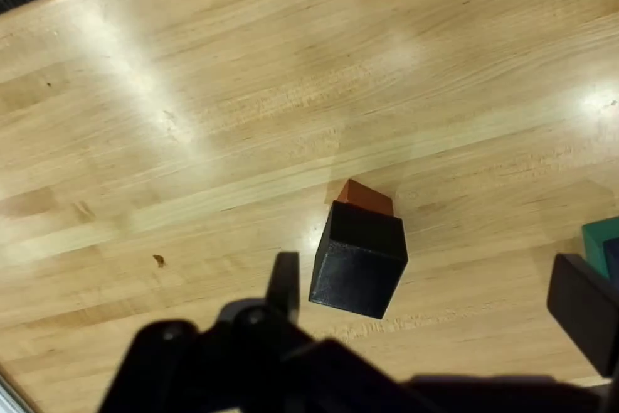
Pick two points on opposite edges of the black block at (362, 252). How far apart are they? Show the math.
True size ≈ 8.9 cm
Edge pixels: (347, 310), (373, 212)
Size in the image = √((373 - 347)² + (310 - 212)²) = 101 px
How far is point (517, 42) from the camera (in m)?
0.394
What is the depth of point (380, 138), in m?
0.441
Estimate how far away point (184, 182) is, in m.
0.477
